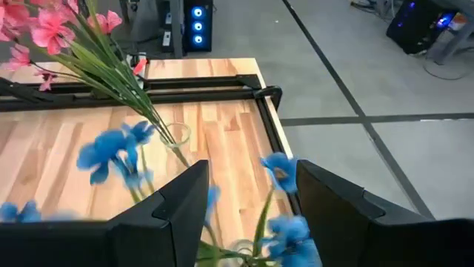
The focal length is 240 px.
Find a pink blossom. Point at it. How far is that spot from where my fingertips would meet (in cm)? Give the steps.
Where the fingertips would meet: at (259, 172), depth ~ 10.9 cm
Pink blossom: at (53, 35), depth ~ 19.9 cm
Forward = object depth - fingertip depth = 19.9 - 10.9 = 9.0 cm
Right of the fingertips ~ -16.2 cm
Down from the fingertips ~ -9.8 cm
Distance = sqrt(forward**2 + right**2 + down**2) = sqrt(9.0**2 + (-16.2)**2 + (-9.8)**2) = 21.0 cm
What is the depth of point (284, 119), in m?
1.74
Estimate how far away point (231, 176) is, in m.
0.47
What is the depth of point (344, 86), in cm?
207.0
